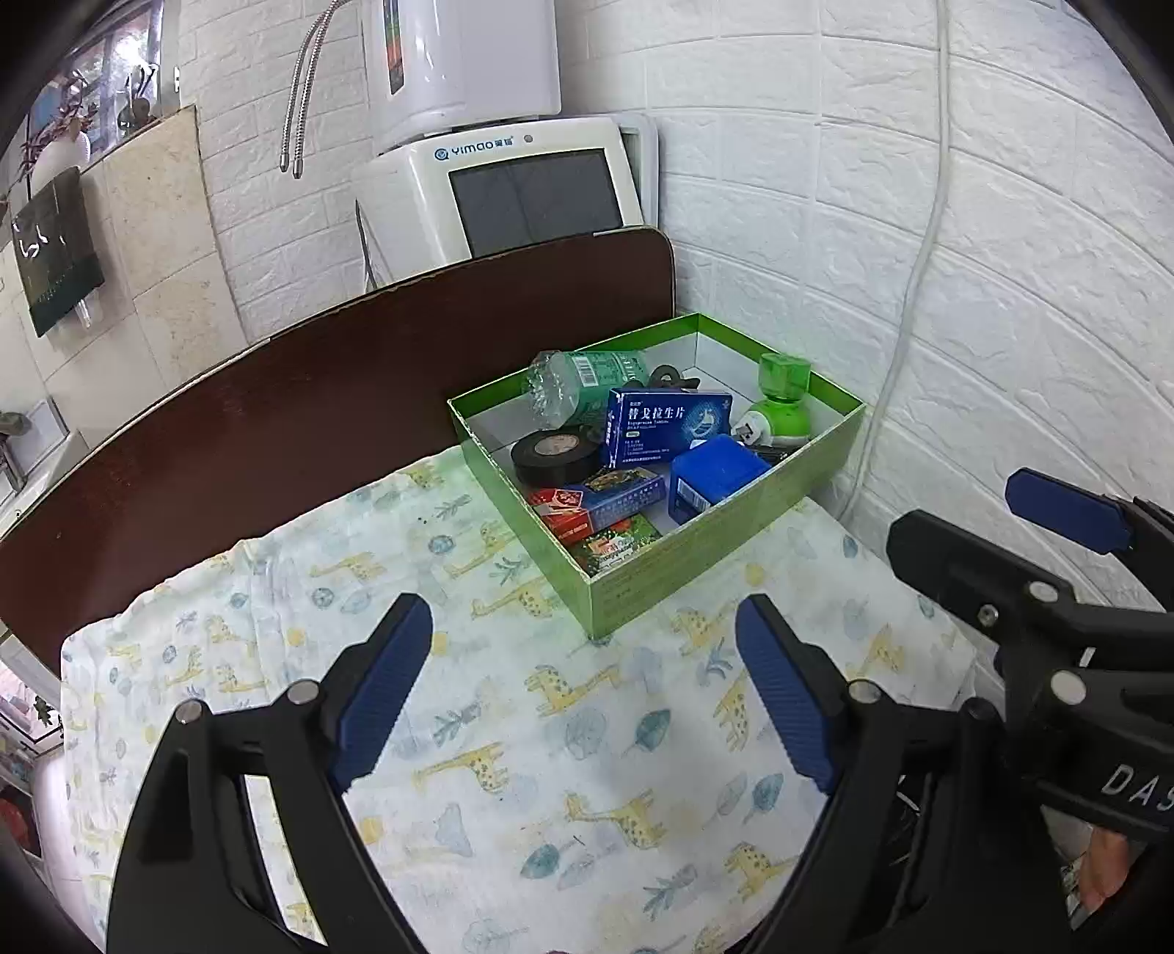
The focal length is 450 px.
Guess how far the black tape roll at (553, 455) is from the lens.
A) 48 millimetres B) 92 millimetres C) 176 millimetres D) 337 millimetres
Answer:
D)
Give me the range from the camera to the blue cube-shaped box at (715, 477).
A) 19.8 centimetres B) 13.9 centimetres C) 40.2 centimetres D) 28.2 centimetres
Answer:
D)
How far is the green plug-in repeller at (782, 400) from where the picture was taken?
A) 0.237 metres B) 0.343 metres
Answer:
B)
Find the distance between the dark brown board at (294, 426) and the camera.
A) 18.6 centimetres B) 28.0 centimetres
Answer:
B)
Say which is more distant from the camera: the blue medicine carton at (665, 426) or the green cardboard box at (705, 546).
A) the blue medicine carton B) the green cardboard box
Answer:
A)
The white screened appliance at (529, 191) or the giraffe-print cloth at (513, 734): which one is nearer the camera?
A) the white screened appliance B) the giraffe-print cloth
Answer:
B)
